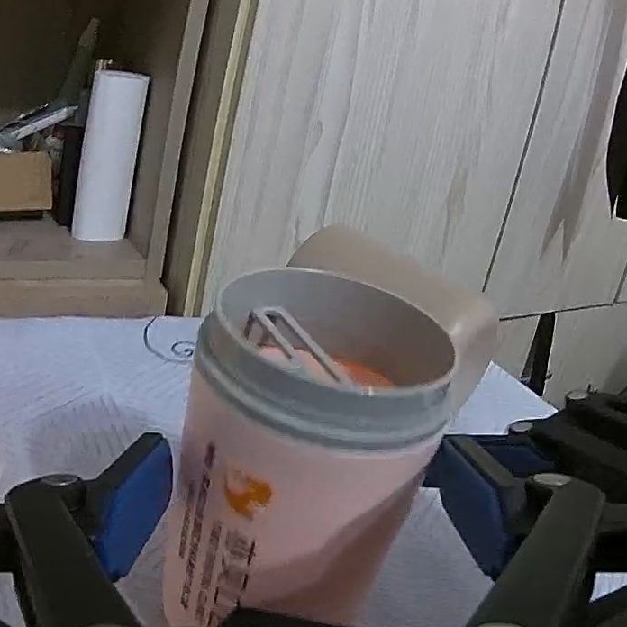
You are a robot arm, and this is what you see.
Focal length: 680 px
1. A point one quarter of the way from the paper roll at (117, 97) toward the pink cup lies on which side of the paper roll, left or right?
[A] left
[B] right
B
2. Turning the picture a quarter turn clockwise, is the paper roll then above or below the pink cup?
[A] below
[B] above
B
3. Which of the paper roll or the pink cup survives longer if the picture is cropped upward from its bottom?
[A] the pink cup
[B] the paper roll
B
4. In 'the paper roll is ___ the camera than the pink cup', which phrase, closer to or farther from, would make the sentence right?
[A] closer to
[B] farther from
B
